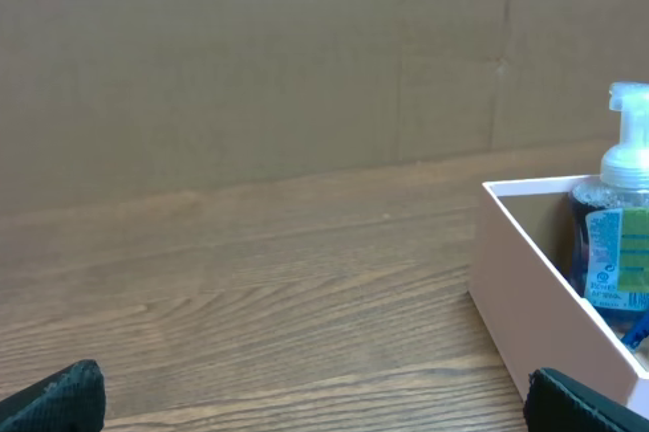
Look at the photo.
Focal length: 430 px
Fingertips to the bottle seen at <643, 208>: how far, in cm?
28.7 cm

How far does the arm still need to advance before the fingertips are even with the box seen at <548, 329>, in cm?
12.1 cm

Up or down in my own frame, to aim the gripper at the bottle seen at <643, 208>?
down

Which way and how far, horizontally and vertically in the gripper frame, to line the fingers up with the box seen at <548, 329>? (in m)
0.130 m to the right; 0.083 m down

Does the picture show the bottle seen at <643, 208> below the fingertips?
no

